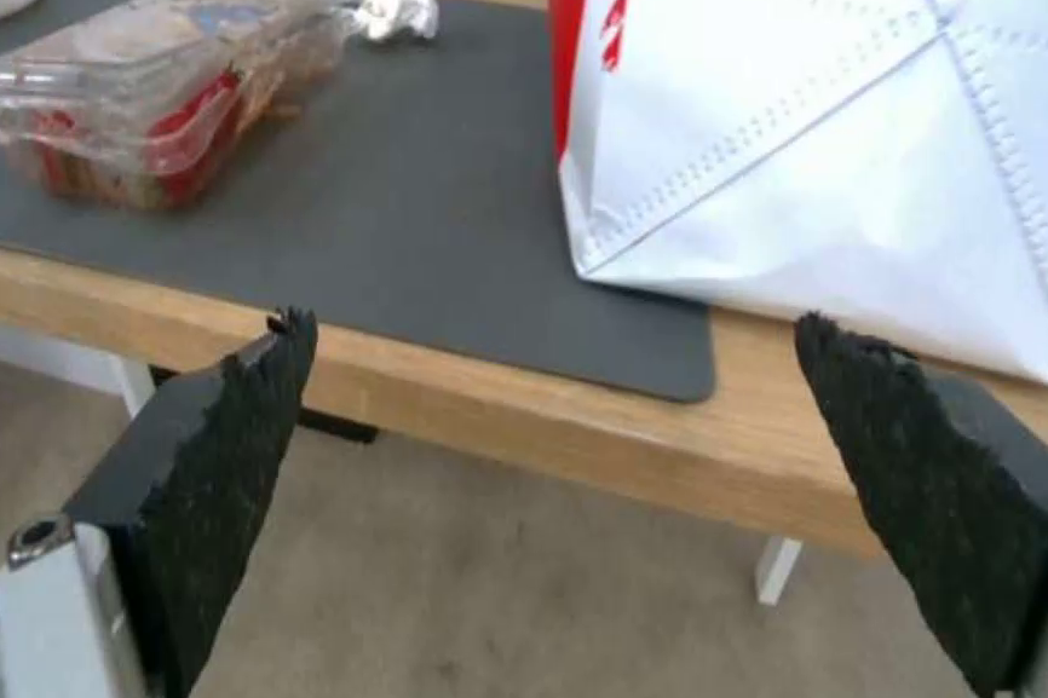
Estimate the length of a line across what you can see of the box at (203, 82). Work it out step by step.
Physical span ≈ 19.6 cm
Edge pixels: (14, 164), (343, 23)
Apparent span = √((343 - 14)² + (164 - 23)²) = 358 px
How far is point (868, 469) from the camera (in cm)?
10.4
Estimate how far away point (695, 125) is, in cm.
21.6
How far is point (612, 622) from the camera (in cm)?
96.6
